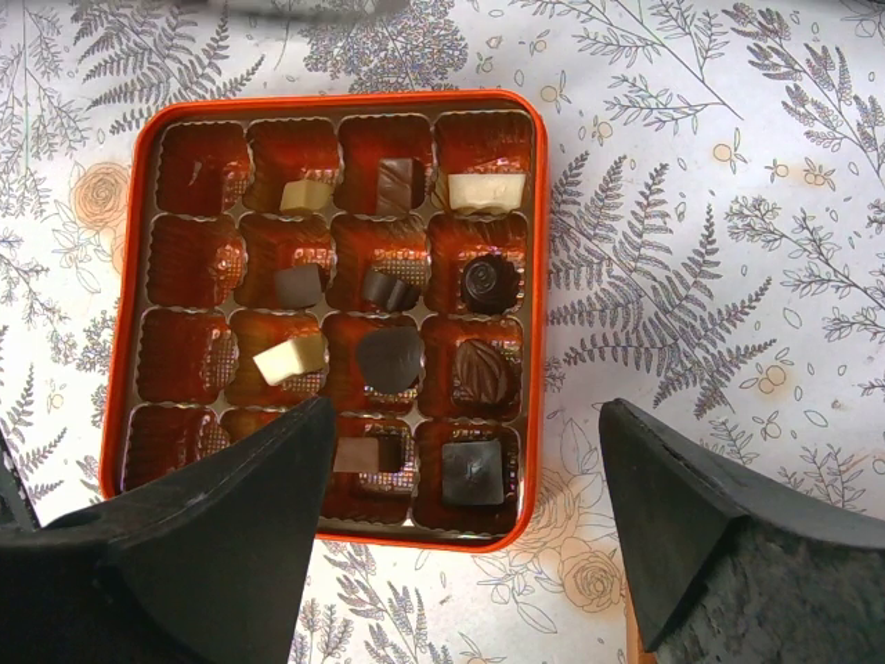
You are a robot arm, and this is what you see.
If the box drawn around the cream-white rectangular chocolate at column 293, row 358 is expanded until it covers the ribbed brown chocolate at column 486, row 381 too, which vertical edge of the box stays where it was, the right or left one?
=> left
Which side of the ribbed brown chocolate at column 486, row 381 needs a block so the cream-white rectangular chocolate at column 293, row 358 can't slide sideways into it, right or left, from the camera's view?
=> left
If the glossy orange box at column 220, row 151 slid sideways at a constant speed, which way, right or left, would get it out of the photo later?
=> right
